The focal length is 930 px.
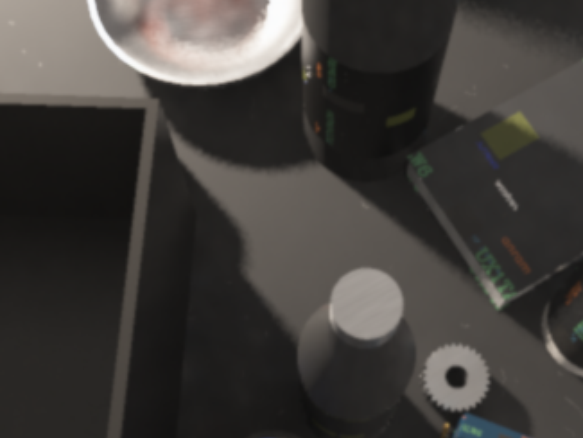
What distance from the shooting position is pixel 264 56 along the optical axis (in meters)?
0.68

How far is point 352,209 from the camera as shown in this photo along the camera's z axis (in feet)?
2.12

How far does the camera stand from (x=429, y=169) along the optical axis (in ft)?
2.05

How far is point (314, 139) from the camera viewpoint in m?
0.63

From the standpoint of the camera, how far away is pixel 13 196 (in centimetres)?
61.3

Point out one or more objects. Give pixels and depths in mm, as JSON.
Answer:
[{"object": "book", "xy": [549, 176], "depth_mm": 622}]
